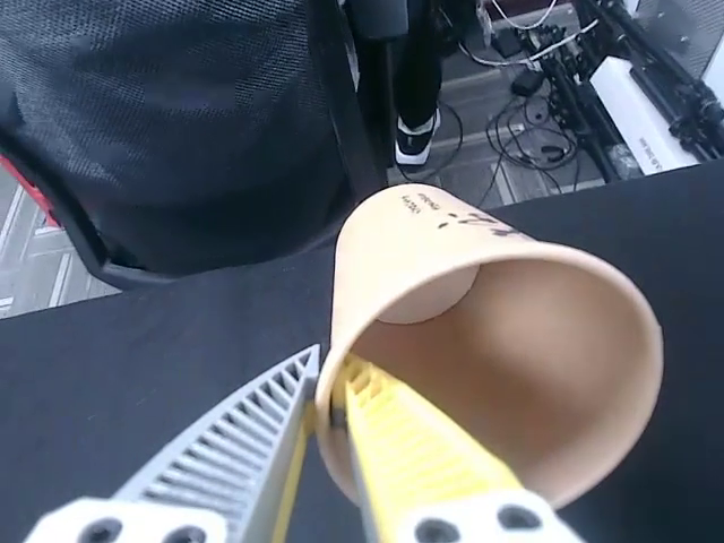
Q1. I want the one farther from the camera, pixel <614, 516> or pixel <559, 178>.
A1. I'd go with pixel <559, 178>.

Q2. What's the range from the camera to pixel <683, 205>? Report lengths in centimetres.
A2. 31.7 centimetres from the camera.

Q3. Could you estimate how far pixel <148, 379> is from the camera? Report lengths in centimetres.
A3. Pixel <148, 379> sits about 33.0 centimetres away.

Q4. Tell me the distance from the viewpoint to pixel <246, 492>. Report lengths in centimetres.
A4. Approximately 8.3 centimetres.

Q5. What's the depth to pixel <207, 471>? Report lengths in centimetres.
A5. About 8.7 centimetres.

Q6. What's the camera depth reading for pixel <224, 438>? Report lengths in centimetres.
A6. Roughly 9.4 centimetres from the viewpoint.

